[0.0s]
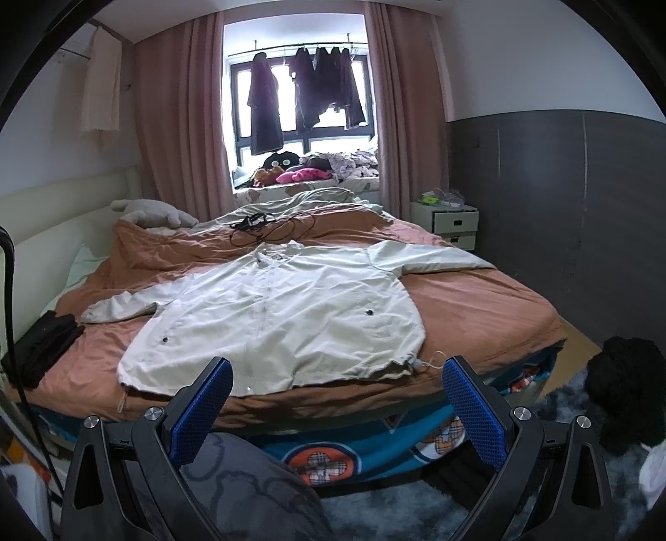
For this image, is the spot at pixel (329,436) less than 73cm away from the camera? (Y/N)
Y.

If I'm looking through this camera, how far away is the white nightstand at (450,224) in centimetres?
Approximately 167.2cm.

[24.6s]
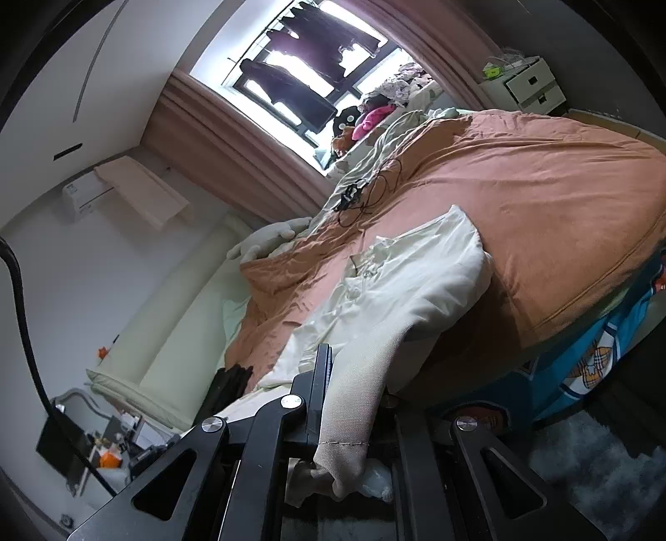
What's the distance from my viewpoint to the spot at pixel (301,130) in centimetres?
Approximately 248.0cm.

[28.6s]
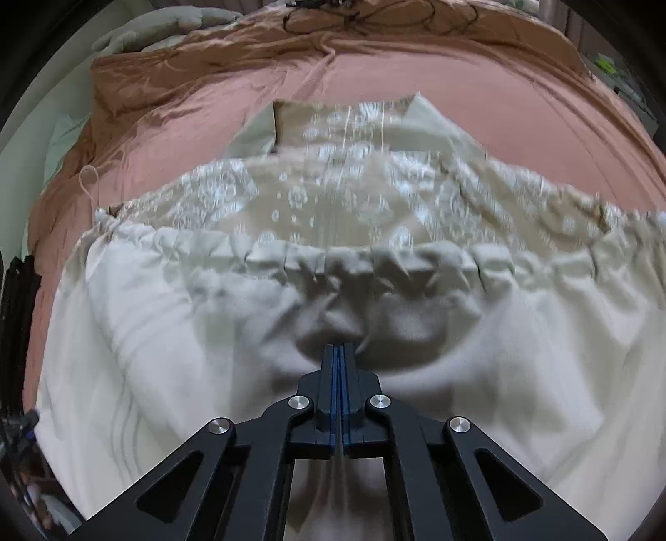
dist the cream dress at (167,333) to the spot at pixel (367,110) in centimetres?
Approximately 22.3cm.

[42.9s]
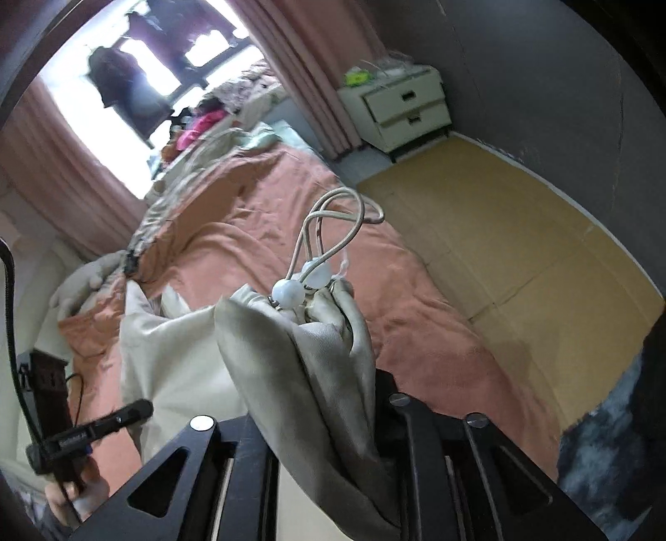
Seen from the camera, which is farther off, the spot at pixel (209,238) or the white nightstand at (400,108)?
The white nightstand at (400,108).

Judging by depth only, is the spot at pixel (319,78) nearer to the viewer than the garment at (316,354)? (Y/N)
N.

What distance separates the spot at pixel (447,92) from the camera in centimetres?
Approximately 92.1cm.

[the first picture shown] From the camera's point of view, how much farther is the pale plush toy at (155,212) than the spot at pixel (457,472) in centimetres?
Approximately 68.7cm.

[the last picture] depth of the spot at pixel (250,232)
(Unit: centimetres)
Approximately 51.7cm.

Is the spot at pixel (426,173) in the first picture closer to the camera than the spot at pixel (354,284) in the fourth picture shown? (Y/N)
N.

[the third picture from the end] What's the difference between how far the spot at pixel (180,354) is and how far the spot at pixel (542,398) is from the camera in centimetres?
Approximately 97.3cm.

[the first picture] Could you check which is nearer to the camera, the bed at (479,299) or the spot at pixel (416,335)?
The spot at pixel (416,335).

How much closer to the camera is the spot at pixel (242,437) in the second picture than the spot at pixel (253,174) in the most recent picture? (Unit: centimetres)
63.7cm.

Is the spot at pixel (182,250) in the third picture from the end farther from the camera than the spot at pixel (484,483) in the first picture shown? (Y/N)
Y.

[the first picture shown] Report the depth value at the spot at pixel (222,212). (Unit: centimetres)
Approximately 179.4cm.

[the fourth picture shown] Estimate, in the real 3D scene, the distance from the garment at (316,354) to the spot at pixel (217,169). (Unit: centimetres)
Approximately 89.5cm.

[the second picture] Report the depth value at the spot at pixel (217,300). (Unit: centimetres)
Approximately 161.9cm.

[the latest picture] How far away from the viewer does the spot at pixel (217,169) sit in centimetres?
Approximately 75.4cm.

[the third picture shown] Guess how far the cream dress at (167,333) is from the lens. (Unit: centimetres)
Approximately 13.1cm.

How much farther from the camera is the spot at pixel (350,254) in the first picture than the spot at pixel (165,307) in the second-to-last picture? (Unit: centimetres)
74.0cm.

